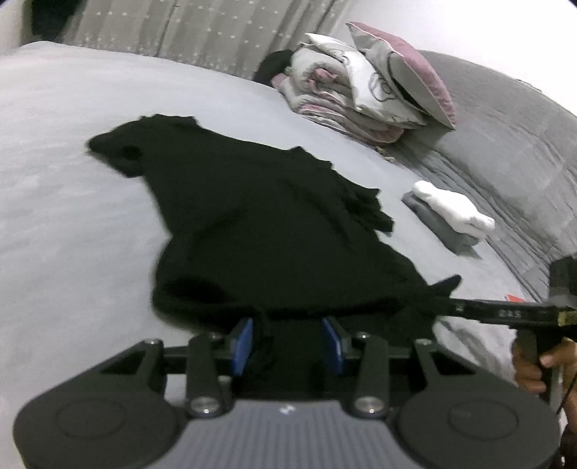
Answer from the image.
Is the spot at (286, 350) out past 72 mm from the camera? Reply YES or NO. YES
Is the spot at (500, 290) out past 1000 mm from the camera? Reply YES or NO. NO
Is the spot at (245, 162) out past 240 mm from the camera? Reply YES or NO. YES
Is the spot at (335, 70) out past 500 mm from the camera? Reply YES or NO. YES
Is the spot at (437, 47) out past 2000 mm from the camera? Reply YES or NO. NO
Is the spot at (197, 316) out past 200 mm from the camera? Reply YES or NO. NO
